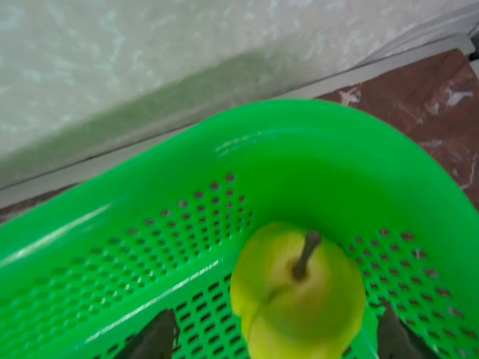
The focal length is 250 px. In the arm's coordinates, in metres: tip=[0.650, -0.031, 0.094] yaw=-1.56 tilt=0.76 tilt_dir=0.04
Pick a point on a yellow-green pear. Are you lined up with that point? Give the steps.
Yellow-green pear: pixel (295, 301)
Going straight down, the gripper lands at: (276, 312)
Gap right in the picture ≈ 0.009 m
Gap up in the picture ≈ 0.004 m
Picture right, in the arm's axes = (cos(yaw), sin(yaw)) = (cos(-1.56), sin(-1.56)) = (0.011, -1.000)
Picture up, in the arm's axes = (-sin(yaw), cos(yaw)) = (1.000, 0.011)
Move = gap right × picture right + gap up × picture up = 0.009 × (0.011, -1.000) + 0.004 × (1.000, 0.011) = (0.004, -0.009) m
Target = tip + move = (0.650, -0.031) + (0.004, -0.009) = (0.654, -0.040) m
Length of the move = √(0.004² + (-0.009)²) = 0.010 m
Lined up (within 0.02 m)? 0.010 < 0.02, so yes
